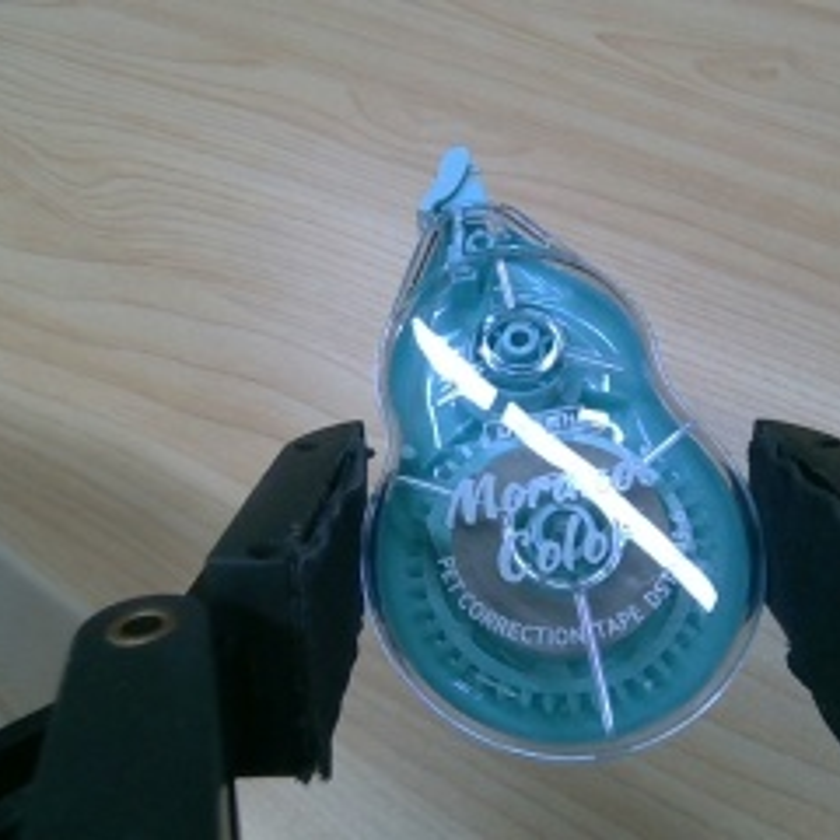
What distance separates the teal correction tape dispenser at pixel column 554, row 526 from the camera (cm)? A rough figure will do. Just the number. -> 8
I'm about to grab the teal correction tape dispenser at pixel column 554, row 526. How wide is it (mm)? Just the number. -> 39
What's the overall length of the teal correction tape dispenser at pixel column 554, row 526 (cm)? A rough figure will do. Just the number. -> 6
